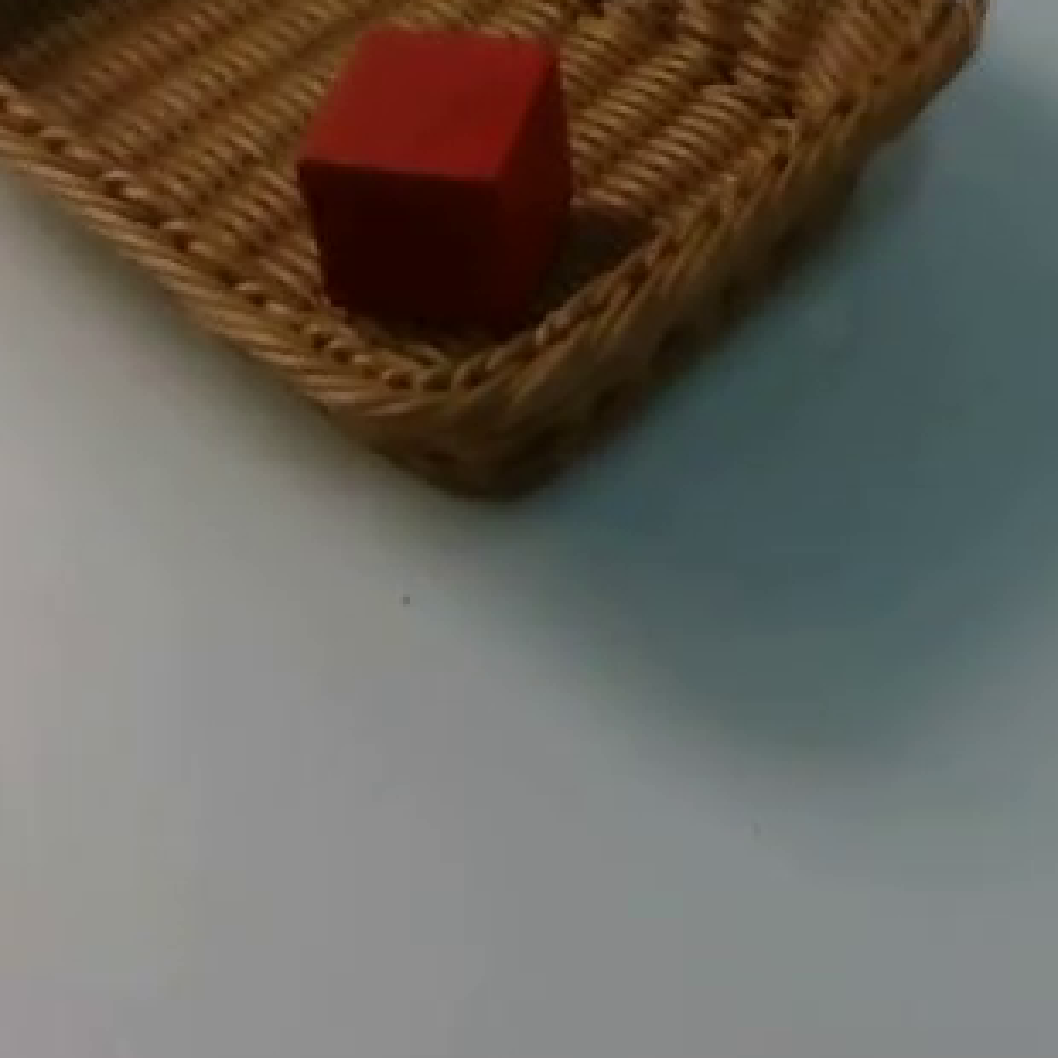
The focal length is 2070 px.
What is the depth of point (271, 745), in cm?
44.4
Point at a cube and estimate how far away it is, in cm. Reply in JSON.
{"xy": [435, 145], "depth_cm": 47.7}
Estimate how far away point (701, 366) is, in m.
0.509
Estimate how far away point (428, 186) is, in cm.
47.4
